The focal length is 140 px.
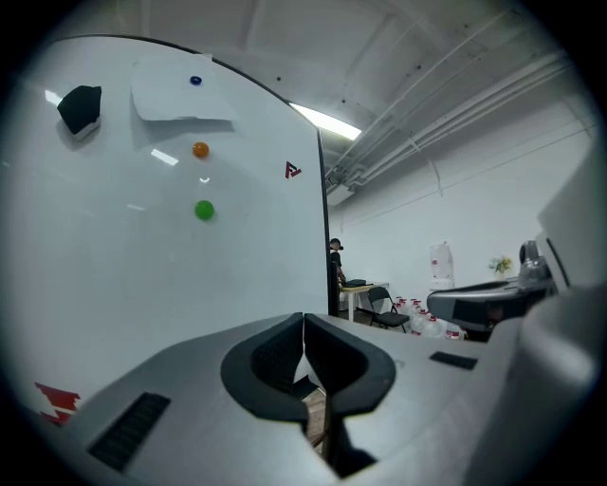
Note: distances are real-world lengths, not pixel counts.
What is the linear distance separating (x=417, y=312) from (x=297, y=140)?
7.836ft

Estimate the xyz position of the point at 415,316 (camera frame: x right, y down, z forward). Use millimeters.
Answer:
(1563, 1024, 1565)

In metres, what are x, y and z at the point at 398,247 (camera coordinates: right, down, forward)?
(1.855, 0.080, 2.496)

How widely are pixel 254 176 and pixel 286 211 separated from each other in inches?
4.39

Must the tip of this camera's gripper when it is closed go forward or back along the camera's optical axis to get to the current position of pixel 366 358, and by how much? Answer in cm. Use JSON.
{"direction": "back", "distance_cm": 5.9}

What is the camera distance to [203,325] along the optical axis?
0.181m

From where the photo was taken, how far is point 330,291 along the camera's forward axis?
16.86 inches

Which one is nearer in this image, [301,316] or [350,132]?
[301,316]

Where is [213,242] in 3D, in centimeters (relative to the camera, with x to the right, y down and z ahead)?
(-15.0, -0.1, 21.6)

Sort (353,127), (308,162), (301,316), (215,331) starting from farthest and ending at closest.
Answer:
(353,127), (308,162), (215,331), (301,316)

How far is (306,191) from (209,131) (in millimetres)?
293

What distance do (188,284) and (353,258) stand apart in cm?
387.9

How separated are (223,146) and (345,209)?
4.314m

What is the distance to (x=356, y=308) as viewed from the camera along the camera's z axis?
134.84 inches

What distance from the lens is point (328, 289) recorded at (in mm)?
425

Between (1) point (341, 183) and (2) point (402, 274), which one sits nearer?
(2) point (402, 274)

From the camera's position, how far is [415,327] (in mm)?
1429

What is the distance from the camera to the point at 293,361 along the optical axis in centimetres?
8.8

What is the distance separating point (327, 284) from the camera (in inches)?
16.75

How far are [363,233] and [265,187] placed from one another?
11.578 feet

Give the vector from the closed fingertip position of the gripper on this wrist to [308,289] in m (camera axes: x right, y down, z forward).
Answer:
(0.005, 0.069, 0.254)

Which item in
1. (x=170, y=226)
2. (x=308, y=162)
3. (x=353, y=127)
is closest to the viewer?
(x=170, y=226)

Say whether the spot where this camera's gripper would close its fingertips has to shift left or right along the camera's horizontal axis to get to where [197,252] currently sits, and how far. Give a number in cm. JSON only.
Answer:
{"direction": "left", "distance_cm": 17.4}

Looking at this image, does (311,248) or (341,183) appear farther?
(341,183)

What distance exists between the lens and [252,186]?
0.284 meters

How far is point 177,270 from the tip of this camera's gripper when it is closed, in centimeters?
20.3

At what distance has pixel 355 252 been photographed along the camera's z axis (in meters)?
3.690
